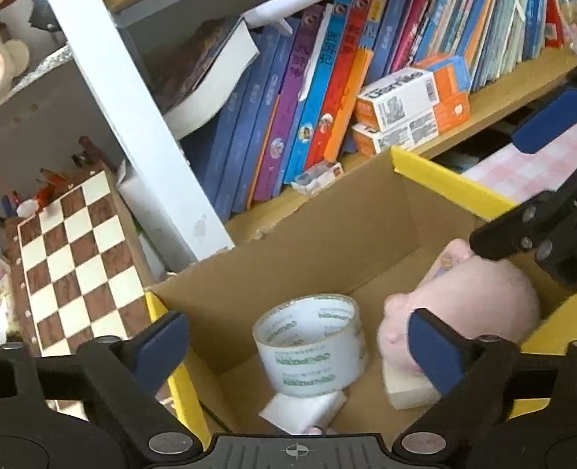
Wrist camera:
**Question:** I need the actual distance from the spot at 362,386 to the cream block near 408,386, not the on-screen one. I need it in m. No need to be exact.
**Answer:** 0.05 metres

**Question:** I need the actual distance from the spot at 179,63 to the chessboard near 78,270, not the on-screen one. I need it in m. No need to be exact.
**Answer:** 0.29 metres

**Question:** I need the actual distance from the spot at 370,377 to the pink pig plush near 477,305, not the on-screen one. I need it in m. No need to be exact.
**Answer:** 0.12 metres

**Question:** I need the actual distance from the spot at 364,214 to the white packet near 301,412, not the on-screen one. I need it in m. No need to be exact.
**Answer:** 0.17 metres

